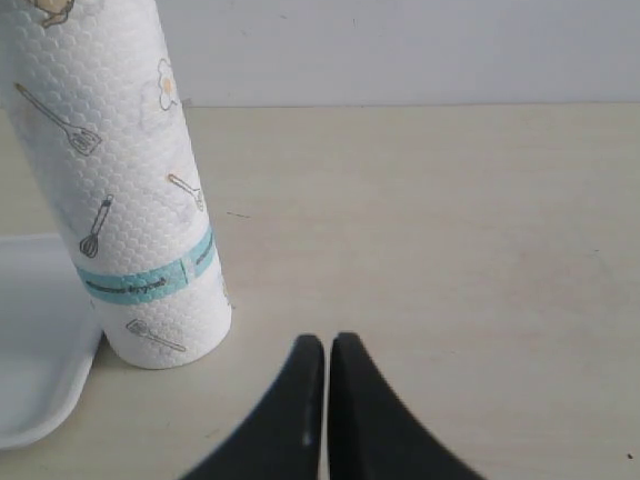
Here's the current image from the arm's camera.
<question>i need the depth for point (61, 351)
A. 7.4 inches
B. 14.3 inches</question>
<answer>B. 14.3 inches</answer>
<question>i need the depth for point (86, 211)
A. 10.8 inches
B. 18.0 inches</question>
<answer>A. 10.8 inches</answer>
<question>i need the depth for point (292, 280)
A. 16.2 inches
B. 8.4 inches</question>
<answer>A. 16.2 inches</answer>
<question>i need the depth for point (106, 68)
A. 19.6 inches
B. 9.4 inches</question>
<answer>B. 9.4 inches</answer>
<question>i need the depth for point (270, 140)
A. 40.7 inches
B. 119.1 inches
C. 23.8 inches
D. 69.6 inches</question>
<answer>C. 23.8 inches</answer>
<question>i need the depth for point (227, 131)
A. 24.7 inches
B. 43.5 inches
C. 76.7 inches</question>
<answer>A. 24.7 inches</answer>
